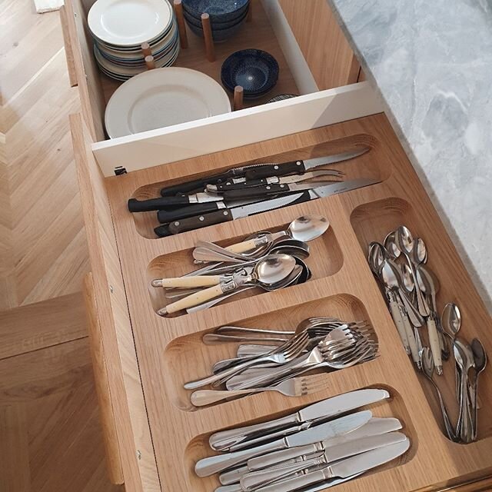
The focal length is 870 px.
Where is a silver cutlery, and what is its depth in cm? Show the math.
Pixel: (298, 417)
Edge pixels: (209, 443), (386, 390)
Span in pixels = √((386 − 209)² + (443 − 390)²) = 185 px
True span ≈ 23.5 cm
Distance from the camera = focal length × true span / span in pixels = 870 × 23.5 / 185 = 110.5 cm
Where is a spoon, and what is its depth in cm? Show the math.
Pixel: (257, 277)
Edge pixels: (157, 313), (294, 262)
Span in pixels = √((294 − 157)² + (313 − 262)²) = 146 px
True span ≈ 20.1 cm
Distance from the camera = focal length × true span / span in pixels = 870 × 20.1 / 146 = 119.8 cm
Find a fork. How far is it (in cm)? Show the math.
Pixel: (316, 360)
Edge pixels: (228, 387), (376, 344)
Span in pixels = √((376 − 228)² + (387 − 344)²) = 154 px
True span ≈ 20.2 cm
Distance from the camera = focal length × true span / span in pixels = 870 × 20.2 / 154 = 114.1 cm
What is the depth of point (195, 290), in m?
1.213
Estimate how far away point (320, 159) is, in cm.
128.9
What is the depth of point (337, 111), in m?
1.279
